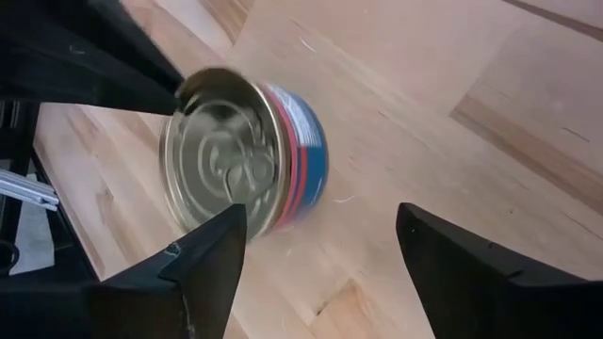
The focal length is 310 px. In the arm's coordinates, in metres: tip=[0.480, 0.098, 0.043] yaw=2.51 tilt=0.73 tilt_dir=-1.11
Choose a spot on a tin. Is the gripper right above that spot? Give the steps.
Tin: pixel (247, 160)
Going straight down, the gripper lands at: (380, 205)
Offset right in the picture ≈ -0.042 m
Offset up in the picture ≈ 0.020 m
Picture right, in the arm's axes = (cos(yaw), sin(yaw)) = (cos(2.51), sin(2.51)) = (-0.807, 0.590)
Picture up, in the arm's axes = (-sin(yaw), cos(yaw)) = (-0.590, -0.807)
Move = offset right · picture right + offset up · picture up = -0.042 · (-0.807, 0.590) + 0.020 · (-0.590, -0.807) = (0.022, -0.041) m
Target = tip + move = (0.480, 0.098) + (0.022, -0.041) = (0.502, 0.057) m
Distance to move = √(0.022² + (-0.041)²) = 0.047 m
Lined up (within 0.02 m)? 0.047 ≥ 0.02, so no
